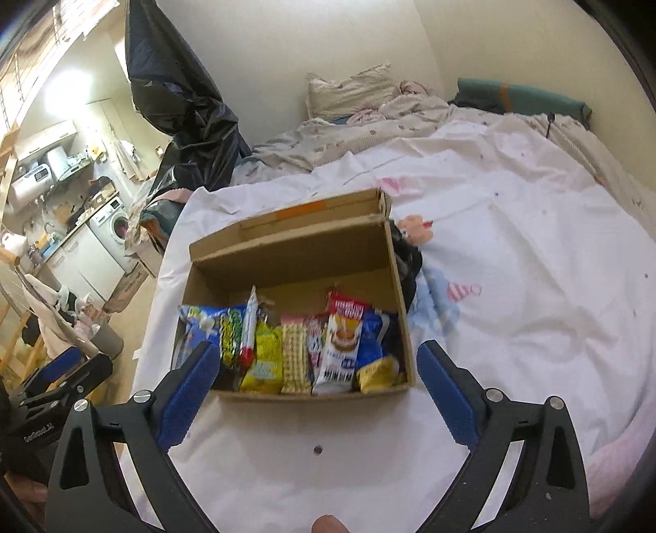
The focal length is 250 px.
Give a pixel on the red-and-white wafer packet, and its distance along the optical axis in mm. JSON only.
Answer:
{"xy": [342, 345], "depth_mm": 241}

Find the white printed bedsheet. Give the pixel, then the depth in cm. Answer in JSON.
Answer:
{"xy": [513, 267], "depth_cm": 28.4}

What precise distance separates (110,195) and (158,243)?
2.576 m

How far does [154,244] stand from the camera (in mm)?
686

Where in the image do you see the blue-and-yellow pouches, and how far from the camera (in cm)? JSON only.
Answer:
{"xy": [379, 353], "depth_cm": 23.6}

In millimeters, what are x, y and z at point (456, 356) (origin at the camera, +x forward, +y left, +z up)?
(252, -162, -98)

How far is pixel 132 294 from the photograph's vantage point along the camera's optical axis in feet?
6.089

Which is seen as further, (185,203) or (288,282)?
(185,203)

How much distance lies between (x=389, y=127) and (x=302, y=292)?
0.777 metres

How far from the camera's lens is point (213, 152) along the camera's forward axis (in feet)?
2.518

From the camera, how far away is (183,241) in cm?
57.1

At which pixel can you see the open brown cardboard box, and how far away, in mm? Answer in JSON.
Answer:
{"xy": [295, 263], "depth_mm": 343}

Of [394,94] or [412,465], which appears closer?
[412,465]

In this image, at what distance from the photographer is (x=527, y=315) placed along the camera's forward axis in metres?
0.234

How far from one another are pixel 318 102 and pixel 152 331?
4.768 feet

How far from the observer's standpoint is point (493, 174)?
482 mm

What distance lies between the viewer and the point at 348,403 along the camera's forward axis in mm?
263

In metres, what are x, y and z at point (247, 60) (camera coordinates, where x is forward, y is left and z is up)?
(1.120, 0.438, 1.328)

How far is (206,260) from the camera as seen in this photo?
334 mm

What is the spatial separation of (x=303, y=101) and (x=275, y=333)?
5.084ft

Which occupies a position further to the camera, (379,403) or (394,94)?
(394,94)

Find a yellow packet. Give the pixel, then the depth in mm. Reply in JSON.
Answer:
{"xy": [265, 357], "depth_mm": 273}

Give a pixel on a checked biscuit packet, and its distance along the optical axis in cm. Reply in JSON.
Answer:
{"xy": [294, 357], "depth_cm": 27.0}
